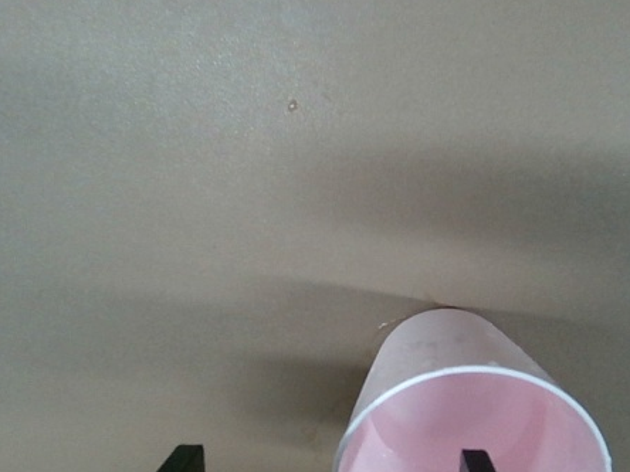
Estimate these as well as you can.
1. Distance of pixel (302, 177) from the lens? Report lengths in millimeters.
Looks like 216 millimeters.
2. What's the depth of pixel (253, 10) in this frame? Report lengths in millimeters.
It's about 207 millimeters away.
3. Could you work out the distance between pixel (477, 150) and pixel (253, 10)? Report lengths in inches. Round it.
Best guess: 4 inches.
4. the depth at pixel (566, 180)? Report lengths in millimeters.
Around 203 millimeters.
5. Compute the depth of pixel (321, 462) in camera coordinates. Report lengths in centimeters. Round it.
Around 24 centimeters.
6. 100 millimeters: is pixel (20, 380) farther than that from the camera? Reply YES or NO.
YES
